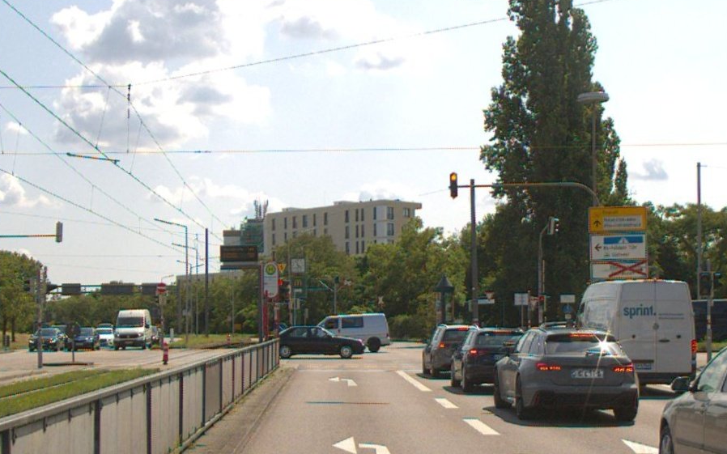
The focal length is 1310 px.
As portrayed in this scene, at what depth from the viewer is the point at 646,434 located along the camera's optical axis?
702 inches

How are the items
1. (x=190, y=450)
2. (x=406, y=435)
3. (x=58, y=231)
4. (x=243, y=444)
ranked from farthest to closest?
(x=58, y=231), (x=406, y=435), (x=243, y=444), (x=190, y=450)

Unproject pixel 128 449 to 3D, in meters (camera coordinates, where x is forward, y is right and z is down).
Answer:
(10.26, -1.86, 1.68)

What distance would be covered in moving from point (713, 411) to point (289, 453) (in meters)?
5.78

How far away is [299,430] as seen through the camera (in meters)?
17.9

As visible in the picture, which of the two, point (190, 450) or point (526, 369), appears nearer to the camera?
point (190, 450)

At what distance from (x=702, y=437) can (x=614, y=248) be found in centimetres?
3750

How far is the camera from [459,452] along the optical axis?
15.4 m

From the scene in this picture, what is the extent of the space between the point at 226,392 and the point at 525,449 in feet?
20.3

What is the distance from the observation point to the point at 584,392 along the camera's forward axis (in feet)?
67.6

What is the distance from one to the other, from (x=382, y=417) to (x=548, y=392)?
269 cm

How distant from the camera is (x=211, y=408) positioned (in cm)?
1751

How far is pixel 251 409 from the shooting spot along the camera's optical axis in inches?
811

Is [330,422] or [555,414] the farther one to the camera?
[555,414]

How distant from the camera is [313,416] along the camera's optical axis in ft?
68.8

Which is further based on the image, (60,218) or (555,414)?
(60,218)

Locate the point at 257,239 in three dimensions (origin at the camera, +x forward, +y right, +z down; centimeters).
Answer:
(3407, -278, 33)

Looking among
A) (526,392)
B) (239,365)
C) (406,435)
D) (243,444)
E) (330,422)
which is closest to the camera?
(243,444)

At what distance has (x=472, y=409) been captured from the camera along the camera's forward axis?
880 inches

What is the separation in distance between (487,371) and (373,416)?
29.9 ft

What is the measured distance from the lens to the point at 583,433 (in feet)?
58.9

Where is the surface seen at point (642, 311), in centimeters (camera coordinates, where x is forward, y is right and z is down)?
(2939, 628, 181)

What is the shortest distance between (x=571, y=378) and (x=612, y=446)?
4.52 meters
